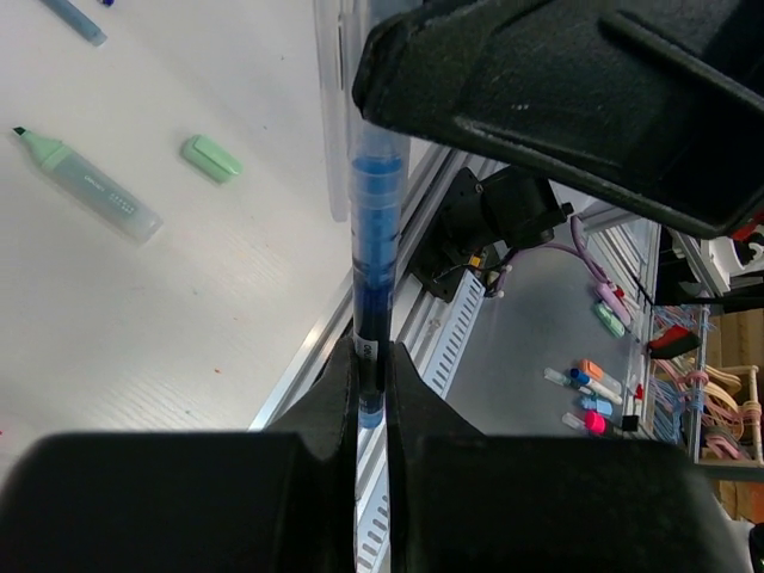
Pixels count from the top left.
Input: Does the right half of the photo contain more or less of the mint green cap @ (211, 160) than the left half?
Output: Less
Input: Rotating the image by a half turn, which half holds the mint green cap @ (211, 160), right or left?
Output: Right
